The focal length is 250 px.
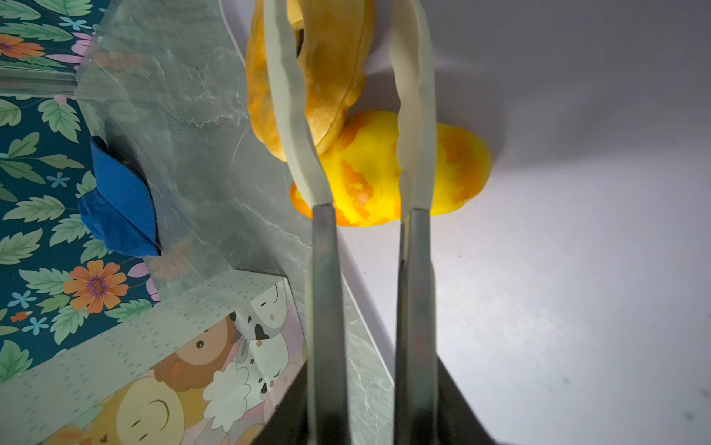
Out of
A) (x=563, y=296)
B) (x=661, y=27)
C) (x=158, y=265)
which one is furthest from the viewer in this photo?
(x=158, y=265)

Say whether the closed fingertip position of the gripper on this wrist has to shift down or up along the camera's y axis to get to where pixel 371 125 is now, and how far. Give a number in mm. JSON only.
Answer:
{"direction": "up", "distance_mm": 93}

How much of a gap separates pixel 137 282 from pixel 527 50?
0.812m

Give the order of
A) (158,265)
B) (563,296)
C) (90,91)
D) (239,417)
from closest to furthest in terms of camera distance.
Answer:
(563,296) < (239,417) < (90,91) < (158,265)

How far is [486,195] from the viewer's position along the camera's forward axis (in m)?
0.134

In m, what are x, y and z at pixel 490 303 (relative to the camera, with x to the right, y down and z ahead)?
(0.071, 0.050, 0.150)

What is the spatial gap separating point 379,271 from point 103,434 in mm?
191

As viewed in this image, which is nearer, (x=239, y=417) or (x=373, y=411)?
(x=239, y=417)

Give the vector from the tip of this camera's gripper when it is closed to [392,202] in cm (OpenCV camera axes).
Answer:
(1.1, -5.6, 3.2)

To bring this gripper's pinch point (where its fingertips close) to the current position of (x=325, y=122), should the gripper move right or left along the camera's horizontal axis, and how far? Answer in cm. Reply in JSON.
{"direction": "left", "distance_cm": 2.1}

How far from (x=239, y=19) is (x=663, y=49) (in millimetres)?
251

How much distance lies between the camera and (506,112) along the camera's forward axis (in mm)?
119

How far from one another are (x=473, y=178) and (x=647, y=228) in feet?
0.242

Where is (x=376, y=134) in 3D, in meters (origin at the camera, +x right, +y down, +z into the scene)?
(0.002, -0.038, 0.124)

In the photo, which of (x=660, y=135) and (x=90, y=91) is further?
(x=90, y=91)

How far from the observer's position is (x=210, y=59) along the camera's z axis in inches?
8.97

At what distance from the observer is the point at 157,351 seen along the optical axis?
187mm

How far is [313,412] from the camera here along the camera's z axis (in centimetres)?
5.8

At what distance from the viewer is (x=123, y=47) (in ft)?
1.018

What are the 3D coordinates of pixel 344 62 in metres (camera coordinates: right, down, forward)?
(-0.013, -0.066, 0.116)

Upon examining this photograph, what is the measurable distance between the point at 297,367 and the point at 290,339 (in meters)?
0.032

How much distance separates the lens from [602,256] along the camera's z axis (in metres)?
0.115

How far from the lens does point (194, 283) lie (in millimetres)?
413

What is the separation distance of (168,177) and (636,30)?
1.519 feet

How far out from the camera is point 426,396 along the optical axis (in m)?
0.059

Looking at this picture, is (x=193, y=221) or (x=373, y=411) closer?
(x=373, y=411)

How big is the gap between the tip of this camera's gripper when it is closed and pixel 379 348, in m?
0.117
